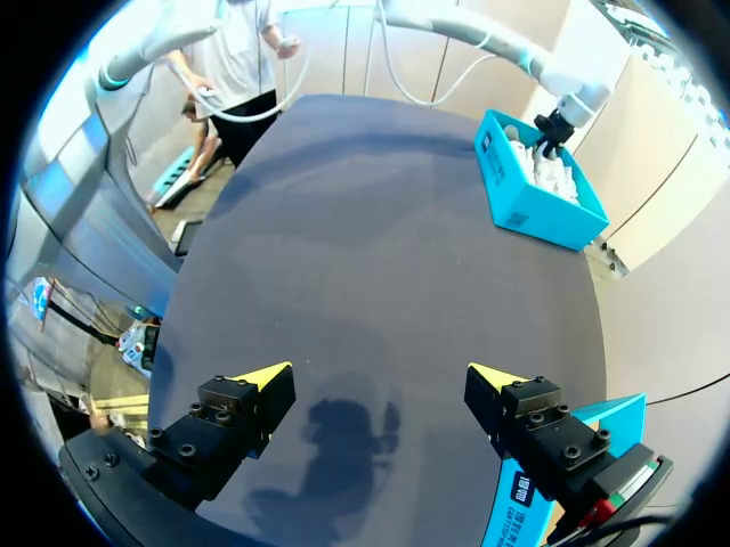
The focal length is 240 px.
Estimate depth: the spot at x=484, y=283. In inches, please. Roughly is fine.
roughly 17 in
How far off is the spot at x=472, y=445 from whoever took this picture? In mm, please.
roughly 295 mm
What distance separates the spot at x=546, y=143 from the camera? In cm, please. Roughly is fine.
roughly 50 cm
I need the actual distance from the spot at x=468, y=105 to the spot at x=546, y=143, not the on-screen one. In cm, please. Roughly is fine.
roughly 137 cm
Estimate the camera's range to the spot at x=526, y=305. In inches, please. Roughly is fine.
roughly 16 in
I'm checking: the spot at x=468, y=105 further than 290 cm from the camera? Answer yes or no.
no
